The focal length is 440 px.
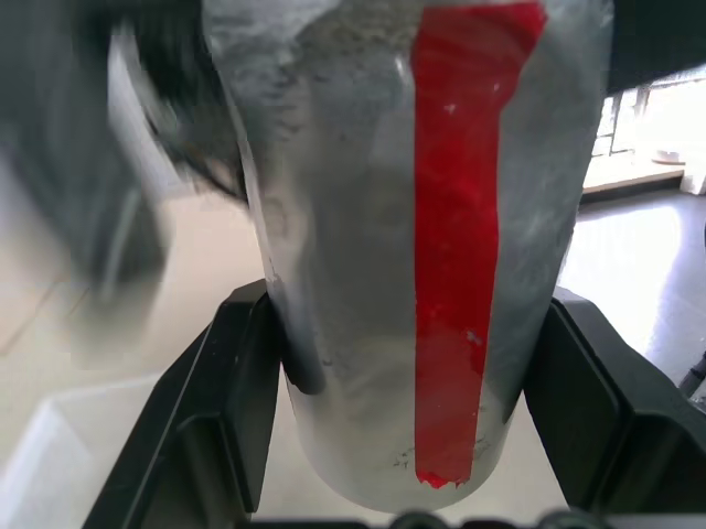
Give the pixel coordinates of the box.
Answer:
(55,453)

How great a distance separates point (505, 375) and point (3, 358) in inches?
14.38

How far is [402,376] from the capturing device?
67mm

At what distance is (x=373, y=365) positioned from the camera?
0.067 metres

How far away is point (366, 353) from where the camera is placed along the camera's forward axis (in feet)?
0.219

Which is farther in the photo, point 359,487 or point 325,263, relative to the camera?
point 359,487

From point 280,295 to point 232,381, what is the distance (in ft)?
0.053

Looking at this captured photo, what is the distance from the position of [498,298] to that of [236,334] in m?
0.042

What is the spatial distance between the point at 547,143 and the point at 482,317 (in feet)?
0.084

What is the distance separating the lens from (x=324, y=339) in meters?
0.069

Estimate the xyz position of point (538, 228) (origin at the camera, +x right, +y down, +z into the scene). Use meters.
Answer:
(0.025, -0.005, 0.060)

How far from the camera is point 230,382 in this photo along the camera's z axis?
64mm

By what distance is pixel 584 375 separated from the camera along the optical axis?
0.214 feet

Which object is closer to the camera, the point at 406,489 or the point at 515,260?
the point at 515,260

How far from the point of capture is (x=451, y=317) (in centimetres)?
6.2

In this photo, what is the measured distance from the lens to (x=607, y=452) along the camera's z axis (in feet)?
0.202

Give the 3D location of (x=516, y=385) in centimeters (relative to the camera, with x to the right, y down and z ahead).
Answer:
(3.0, 2.2, 8.0)
